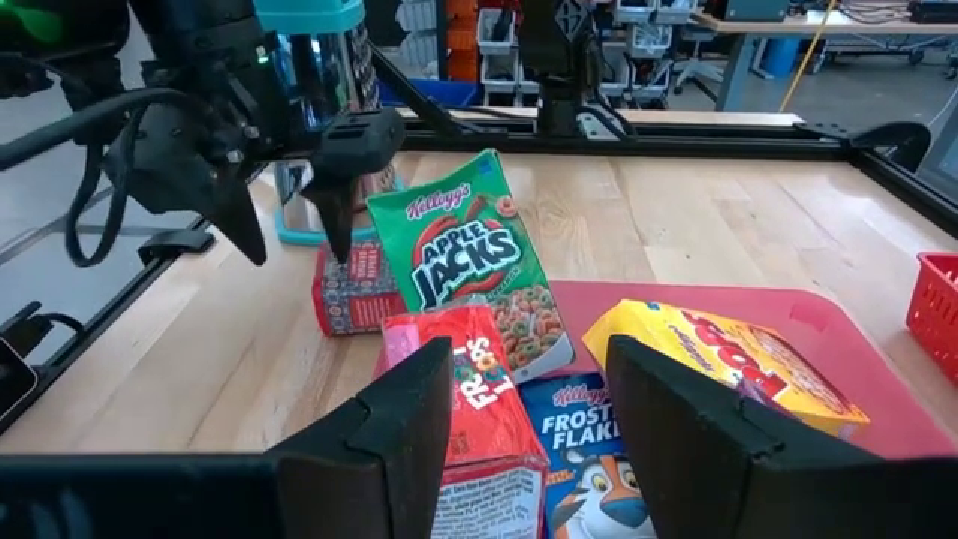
I need the distance between the fingertips and the yellow cereal box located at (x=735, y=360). (in cm)
Roughly 16.8 cm.
